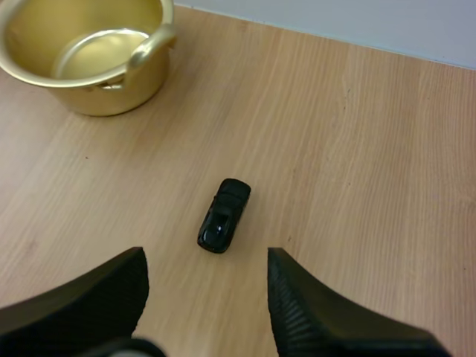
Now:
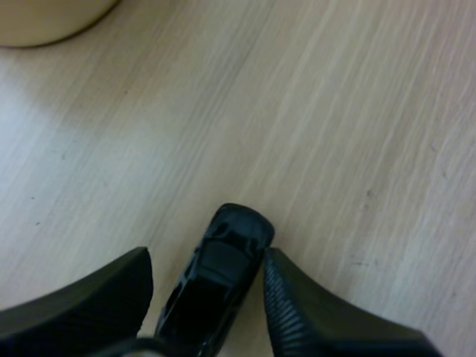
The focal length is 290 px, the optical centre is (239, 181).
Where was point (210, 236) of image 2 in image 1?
[220, 191]
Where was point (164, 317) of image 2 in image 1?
[202, 228]
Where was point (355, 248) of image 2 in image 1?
[290, 196]
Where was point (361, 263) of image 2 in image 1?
[293, 203]
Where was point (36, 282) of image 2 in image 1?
[125, 232]
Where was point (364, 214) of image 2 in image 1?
[293, 180]
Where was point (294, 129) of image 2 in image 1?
[255, 145]
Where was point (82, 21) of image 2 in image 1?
[141, 101]
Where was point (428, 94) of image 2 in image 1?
[316, 124]
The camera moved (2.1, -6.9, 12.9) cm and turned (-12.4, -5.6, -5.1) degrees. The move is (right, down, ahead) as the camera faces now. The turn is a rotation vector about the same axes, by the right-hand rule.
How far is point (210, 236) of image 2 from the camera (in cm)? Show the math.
Same point in image 1: (220, 191)
Lens distortion: small
Corrected for the turn = (220, 191) rotated by (12.4, 5.6, 5.1) degrees = (250, 127)
Disparity in y = 127 - 236 = -109 px
Pixels from centre = 127 - 181 = -54 px
Depth = (focal length × move down - pixels from centre × move ahead) / disparity = (290 × (-6.9) - (-54) × 12.9) / (-109) = (-2001 - (-696.6)) / (-109) = -1304.4 / (-109) = 12.0 cm
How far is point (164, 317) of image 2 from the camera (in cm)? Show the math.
Same point in image 1: (202, 228)
Lens distortion: small
Corrected for the turn = (202, 228) rotated by (12.4, 5.6, 5.1) degrees = (230, 163)
Disparity in y = 163 - 317 = -154 px
Pixels from centre = 163 - 181 = -18 px
Depth = (focal length × move down - pixels from centre × move ahead) / disparity = (290 × (-6.9) - (-18) × 12.9) / (-154) = (-2001 - (-232.2)) / (-154) = -1768.8 / (-154) = 11.5 cm
